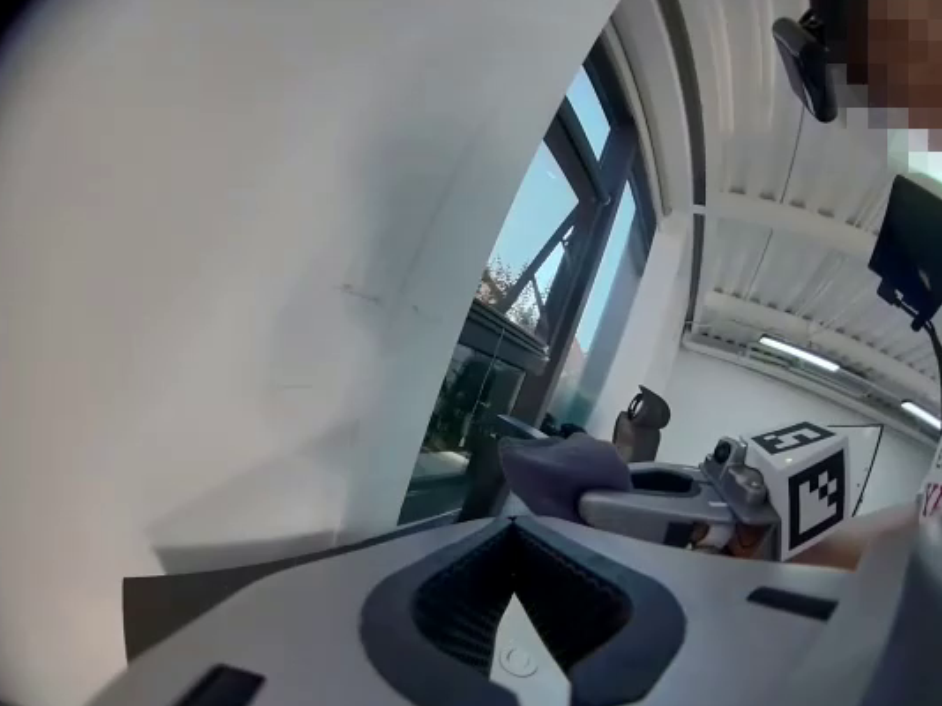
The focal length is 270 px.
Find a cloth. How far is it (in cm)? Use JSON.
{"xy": [561, 468], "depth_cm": 17.5}
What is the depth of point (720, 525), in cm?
13.3
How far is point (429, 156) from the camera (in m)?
0.217
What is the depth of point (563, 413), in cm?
184.0
